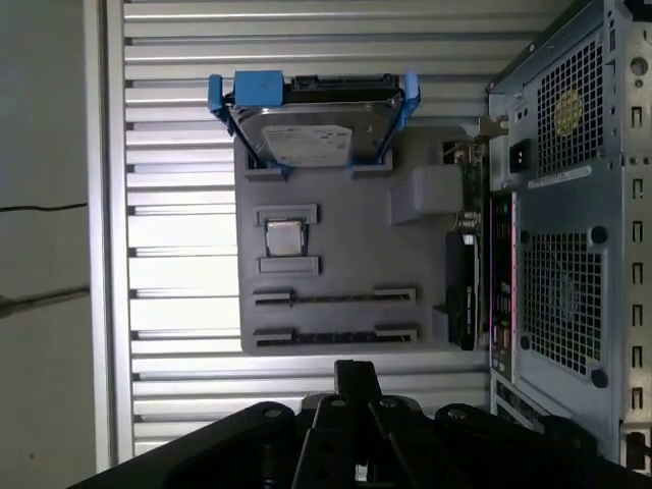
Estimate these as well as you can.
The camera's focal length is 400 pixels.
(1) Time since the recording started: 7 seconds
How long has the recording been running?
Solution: The recording has been running for 7 seconds.
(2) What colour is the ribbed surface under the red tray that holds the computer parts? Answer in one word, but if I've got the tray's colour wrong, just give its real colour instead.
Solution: Grey
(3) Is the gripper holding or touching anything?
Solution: Nothing that can be seen
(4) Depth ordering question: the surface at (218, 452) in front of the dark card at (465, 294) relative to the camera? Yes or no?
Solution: Yes
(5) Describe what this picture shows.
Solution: A black robot gripper is above a grey tray of computer parts on a ribbed metal surface, with an open metal computer case on the right.
